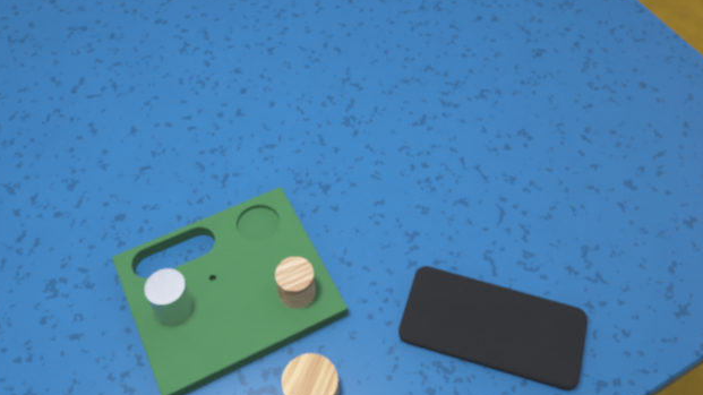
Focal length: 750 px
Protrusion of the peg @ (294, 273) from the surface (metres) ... 0.031 m
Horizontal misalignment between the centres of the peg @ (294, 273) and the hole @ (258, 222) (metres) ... 0.076 m
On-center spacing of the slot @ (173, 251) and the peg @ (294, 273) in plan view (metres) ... 0.113 m
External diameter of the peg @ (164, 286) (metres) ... 0.030 m
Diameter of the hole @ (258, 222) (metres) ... 0.038 m
